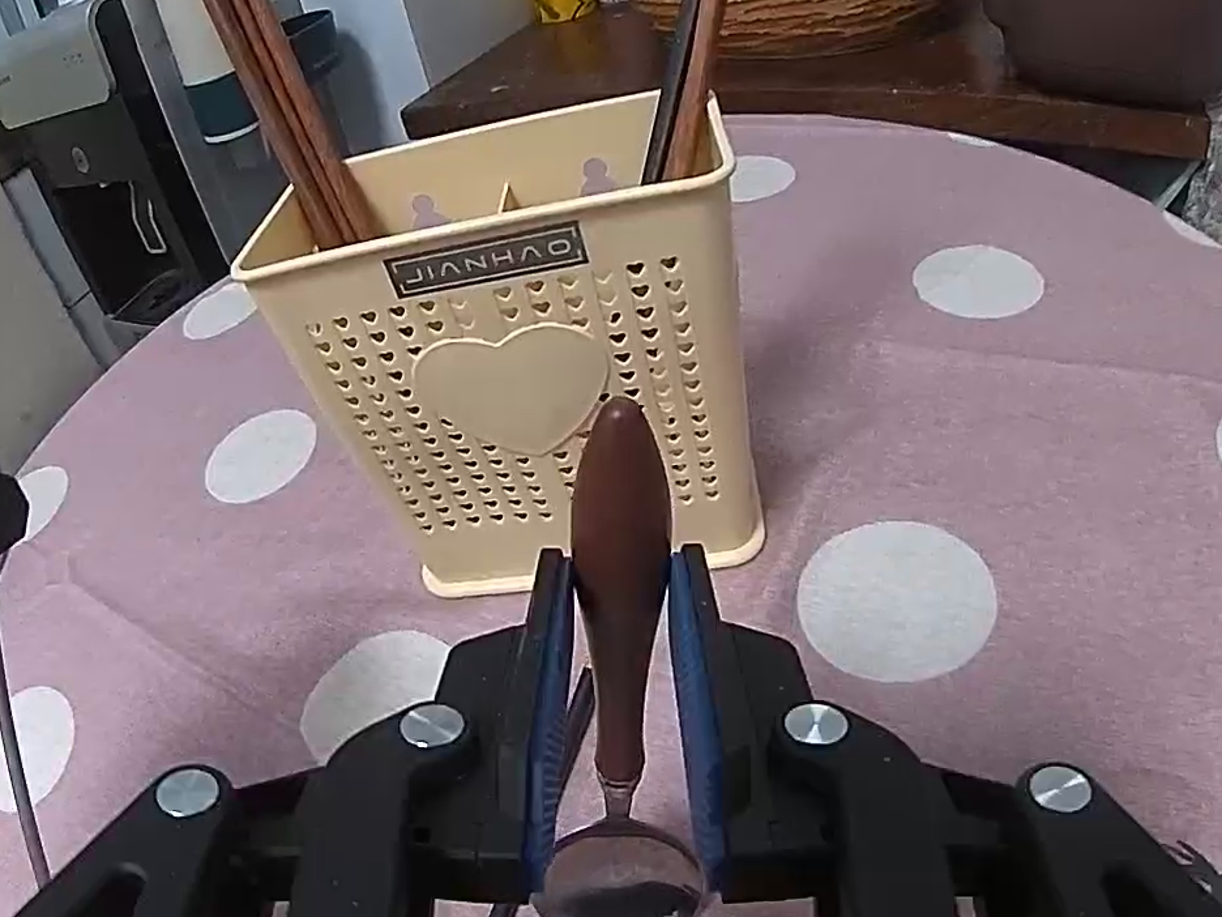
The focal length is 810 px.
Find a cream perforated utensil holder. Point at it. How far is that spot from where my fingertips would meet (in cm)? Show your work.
Where the fingertips would meet: pixel (626, 588), depth ≈ 12.9 cm
Cream perforated utensil holder: pixel (461, 346), depth ≈ 22.2 cm
Ahead = object depth − fingertip depth = 22.2 − 12.9 = 9.3 cm
Right of the fingertips ≈ -4.5 cm
Down from the fingertips ≈ -4.2 cm
Total distance = √(ahead² + right² + down²) = √(9.3² + (-4.5)² + (-4.2)²) = 11.2 cm
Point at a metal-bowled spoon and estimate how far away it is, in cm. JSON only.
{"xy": [620, 883], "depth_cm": 10.2}
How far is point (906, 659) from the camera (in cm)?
24.1
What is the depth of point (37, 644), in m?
0.310
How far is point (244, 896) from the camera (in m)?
0.061
